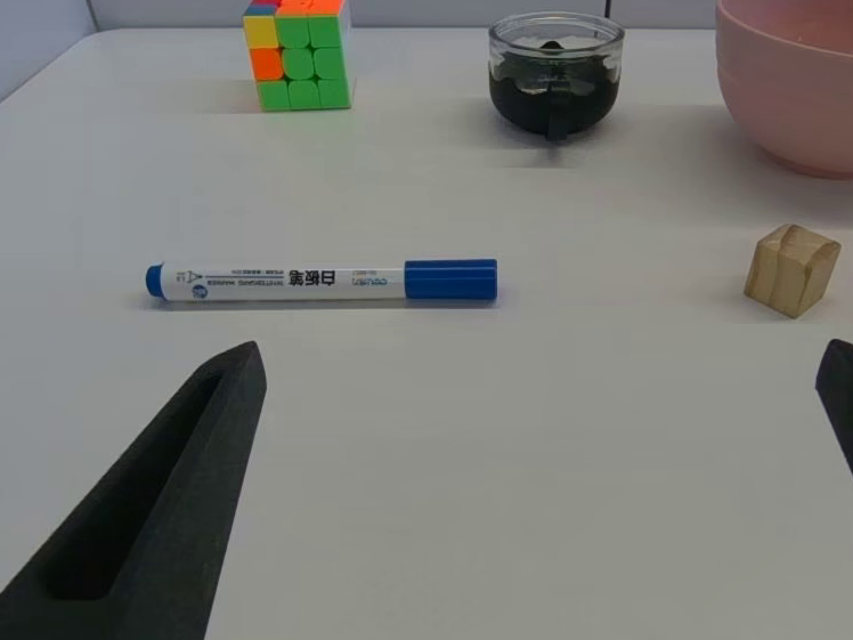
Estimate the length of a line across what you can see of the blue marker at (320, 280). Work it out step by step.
True size ~ 14.4 cm
Edge pixels: (146, 281), (496, 280)
Size in pixels = sqrt((496 - 146)**2 + (281 - 280)**2) = 350 px
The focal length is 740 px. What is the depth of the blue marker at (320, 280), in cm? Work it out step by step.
Distance from the camera = focal length * true size / size in pixels = 740 * 14.4 / 350 = 30.4 cm
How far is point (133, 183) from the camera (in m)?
0.391
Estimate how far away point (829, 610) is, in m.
0.199
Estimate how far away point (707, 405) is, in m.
0.261
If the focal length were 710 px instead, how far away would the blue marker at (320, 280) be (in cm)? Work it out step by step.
Distance from the camera = focal length * true size / size in pixels = 710 * 14.4 / 350 = 29.2 cm
